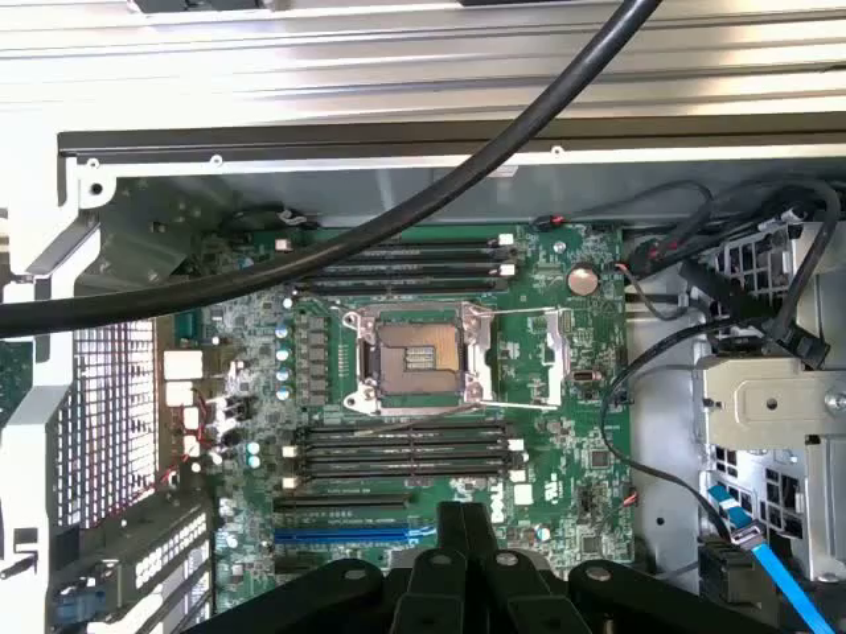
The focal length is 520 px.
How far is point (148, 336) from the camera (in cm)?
31.6
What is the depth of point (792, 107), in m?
0.367
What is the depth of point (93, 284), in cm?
24.4
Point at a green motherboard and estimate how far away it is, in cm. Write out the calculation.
Location: (424, 373)
Opposite edges: (241, 426), (603, 389)
Apparent size = √((603 − 241)² + (426 − 389)²) = 364 px
Physical size ≈ 24.9 cm
Distance from the camera = focal length × physical size ÷ apparent size = 520 × 24.9 ÷ 364 = 35.6 cm
